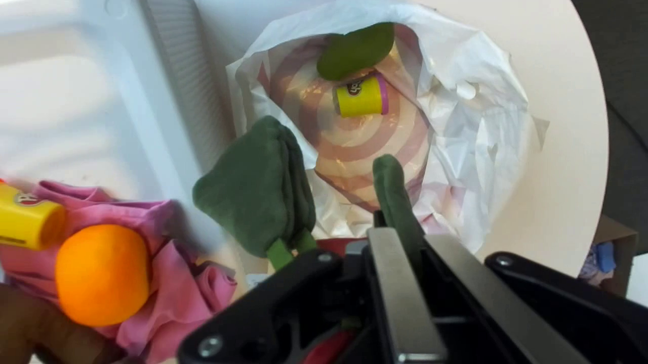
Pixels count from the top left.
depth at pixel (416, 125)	49.0 cm
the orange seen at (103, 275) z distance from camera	26.0 cm
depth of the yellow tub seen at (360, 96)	42.3 cm
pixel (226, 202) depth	16.8 cm
